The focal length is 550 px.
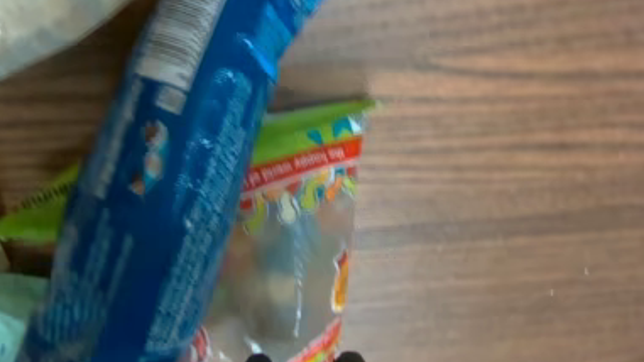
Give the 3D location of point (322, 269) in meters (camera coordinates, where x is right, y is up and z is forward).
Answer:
(0.000, -0.033, 0.205)

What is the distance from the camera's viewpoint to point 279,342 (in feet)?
0.656

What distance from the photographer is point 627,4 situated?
219 mm

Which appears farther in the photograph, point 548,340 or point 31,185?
point 548,340

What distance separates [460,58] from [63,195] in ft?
0.511

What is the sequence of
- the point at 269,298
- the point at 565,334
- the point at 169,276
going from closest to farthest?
the point at 169,276 < the point at 269,298 < the point at 565,334

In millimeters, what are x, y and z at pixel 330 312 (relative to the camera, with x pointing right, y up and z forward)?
(3, -51, 212)

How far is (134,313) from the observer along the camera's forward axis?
151mm

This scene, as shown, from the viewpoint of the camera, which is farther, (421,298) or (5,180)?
(421,298)

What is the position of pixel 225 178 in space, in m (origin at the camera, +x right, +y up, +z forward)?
(-0.029, 0.001, 0.164)

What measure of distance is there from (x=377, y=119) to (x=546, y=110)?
72 mm

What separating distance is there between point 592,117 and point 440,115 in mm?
67

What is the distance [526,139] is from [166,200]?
15.6cm

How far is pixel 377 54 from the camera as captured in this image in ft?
0.699

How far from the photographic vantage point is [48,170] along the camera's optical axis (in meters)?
0.212

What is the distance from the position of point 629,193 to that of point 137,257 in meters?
0.218

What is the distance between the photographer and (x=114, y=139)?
158 millimetres

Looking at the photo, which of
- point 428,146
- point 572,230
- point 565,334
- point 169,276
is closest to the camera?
point 169,276

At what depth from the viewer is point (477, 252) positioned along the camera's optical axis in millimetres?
257

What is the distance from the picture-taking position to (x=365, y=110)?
21.4 cm

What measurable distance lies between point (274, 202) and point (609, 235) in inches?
6.63

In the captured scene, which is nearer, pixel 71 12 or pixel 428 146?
pixel 71 12

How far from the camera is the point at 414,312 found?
0.873 ft
